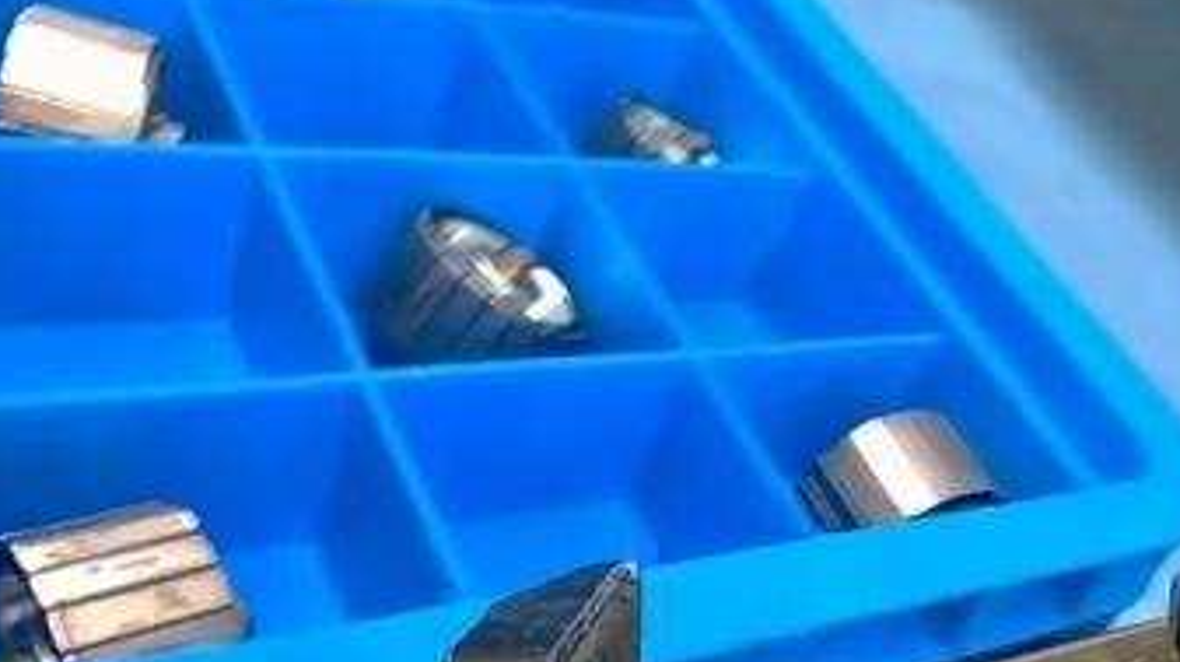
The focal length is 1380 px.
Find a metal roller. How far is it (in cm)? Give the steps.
Location: (463, 292)
Edge pixels: (379, 287), (568, 287)
Size in the image = 568 - 379 = 189 px
Actual size ≈ 3.2 cm
Depth = focal length * actual size / size in the image = 1380 * 3.2 / 189 = 23.4 cm
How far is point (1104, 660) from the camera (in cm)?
22.6
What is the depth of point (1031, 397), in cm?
25.1
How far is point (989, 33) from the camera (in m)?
0.46
